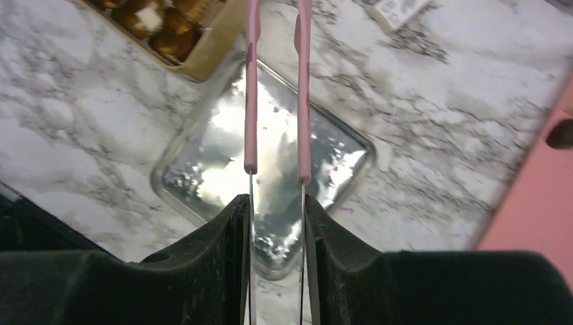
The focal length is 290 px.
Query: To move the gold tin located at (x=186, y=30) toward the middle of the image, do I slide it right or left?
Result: Right
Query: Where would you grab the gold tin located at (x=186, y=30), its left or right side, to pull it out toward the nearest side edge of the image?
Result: Left
